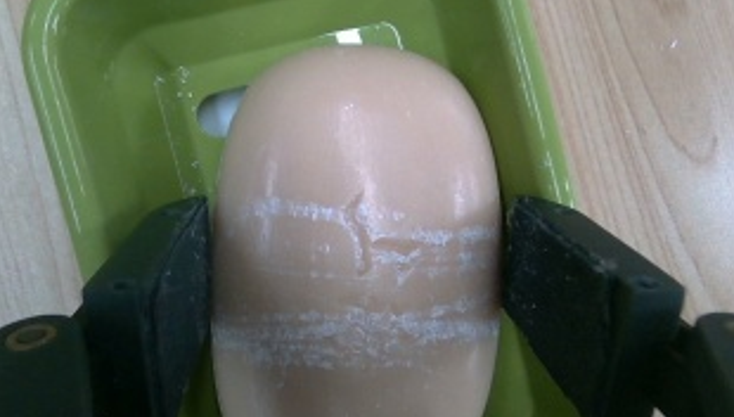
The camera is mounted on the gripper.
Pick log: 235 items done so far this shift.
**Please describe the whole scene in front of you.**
My two dark gripper fingers are on either side of a tan, oval object that looks like a bar of soap, with cracks and pale scuffed bands across its surface. Behind it is a glossy green dish with rounded corners and a slot in its base. The dish rests on a light wood-grain surface.

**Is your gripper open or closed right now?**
It's partly open, with its fingers on either side of the tan object.

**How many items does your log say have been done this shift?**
235 items

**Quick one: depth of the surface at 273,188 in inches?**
3.1

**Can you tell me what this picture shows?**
A smooth, tan, rounded object like a bar of soap, with cracks and whitish scuffs, sits over a green dish between two black gripper fingers.

